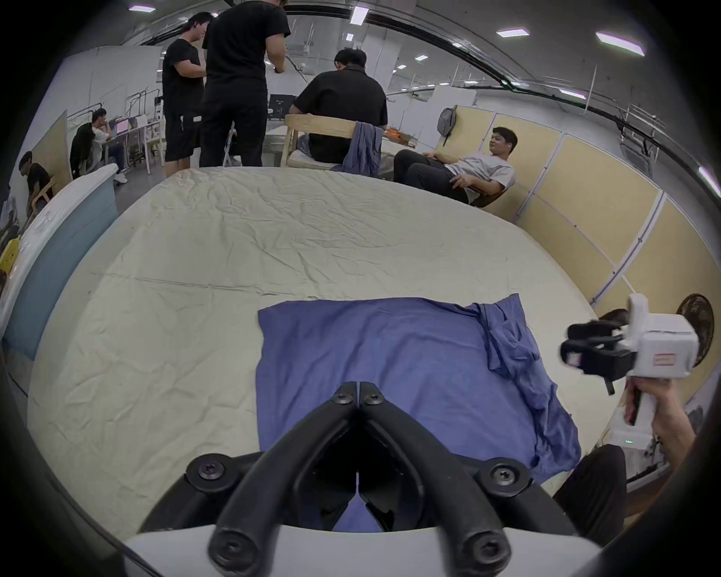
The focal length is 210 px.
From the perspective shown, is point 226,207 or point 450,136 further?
point 450,136

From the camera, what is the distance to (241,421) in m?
0.192

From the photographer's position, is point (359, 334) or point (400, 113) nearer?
point (359, 334)

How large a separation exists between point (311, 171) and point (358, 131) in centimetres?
34.5

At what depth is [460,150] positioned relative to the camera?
220.0 cm

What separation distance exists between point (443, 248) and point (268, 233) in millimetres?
449

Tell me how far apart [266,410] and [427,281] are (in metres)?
0.378

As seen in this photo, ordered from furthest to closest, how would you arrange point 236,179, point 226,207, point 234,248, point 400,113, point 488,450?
point 400,113, point 236,179, point 226,207, point 234,248, point 488,450

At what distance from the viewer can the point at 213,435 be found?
169mm

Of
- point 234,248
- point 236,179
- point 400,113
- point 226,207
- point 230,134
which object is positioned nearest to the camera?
point 234,248

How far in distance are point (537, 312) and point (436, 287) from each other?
36.2 centimetres

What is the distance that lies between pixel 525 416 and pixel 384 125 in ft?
4.887

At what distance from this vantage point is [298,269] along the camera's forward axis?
376mm

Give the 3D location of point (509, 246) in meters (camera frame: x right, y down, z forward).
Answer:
(0.634, -0.186, 0.760)

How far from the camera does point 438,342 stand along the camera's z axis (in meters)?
0.335

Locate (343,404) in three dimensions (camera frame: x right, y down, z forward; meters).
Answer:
(-0.007, 0.048, 0.081)

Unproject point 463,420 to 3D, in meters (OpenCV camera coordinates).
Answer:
(0.146, 0.187, 0.245)

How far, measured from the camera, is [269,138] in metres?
1.387

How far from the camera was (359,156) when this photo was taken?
94.0cm

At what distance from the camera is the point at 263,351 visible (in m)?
0.257

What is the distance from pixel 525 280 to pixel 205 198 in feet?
3.426

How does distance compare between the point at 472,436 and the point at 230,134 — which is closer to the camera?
the point at 472,436

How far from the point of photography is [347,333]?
30.5cm
